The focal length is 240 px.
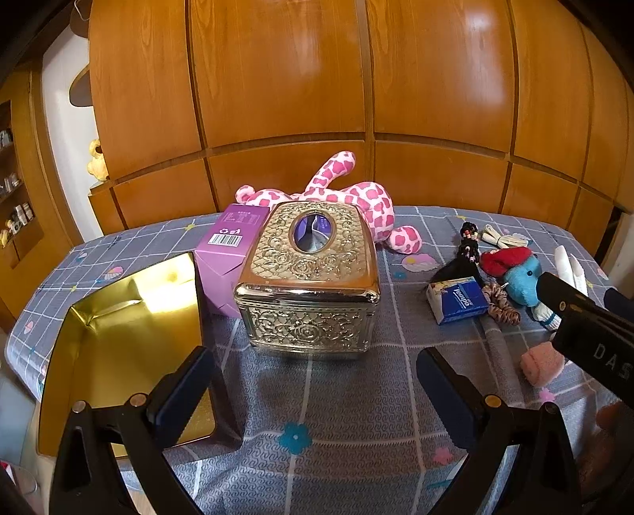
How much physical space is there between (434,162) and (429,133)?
7.1 cm

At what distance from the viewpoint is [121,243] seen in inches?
20.76

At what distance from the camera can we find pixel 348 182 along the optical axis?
53.2 cm

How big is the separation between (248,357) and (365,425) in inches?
5.58

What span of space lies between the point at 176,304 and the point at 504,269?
0.505m

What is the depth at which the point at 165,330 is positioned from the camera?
281 millimetres

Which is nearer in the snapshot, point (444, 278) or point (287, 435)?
point (287, 435)

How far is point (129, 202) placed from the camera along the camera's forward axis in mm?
576

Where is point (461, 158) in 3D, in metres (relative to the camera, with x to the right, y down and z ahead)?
(0.351, -0.281, 0.454)

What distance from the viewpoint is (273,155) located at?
1.636ft

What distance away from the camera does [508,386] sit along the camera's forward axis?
0.605ft

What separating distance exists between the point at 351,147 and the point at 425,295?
1.178ft

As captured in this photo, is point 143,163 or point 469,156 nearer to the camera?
point 469,156

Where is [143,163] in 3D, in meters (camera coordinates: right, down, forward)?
(-0.473, -0.313, 0.500)

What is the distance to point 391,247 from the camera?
1.198ft

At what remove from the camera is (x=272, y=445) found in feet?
0.563

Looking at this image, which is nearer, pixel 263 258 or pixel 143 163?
pixel 263 258
